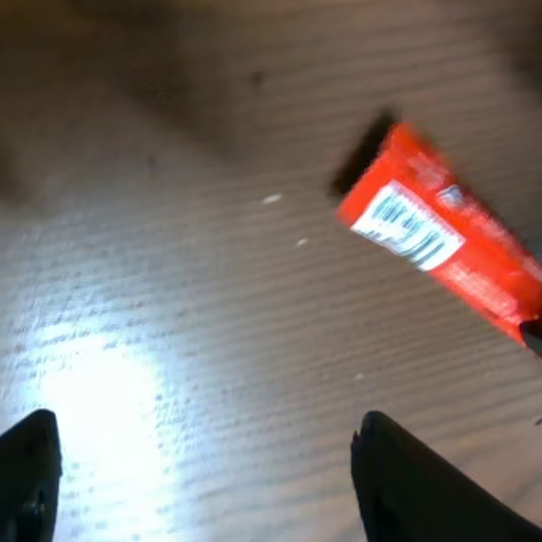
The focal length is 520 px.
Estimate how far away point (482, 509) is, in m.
0.06
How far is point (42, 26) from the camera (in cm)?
12.8
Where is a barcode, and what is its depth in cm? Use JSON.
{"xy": [398, 223], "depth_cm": 15.9}
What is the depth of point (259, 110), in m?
0.15
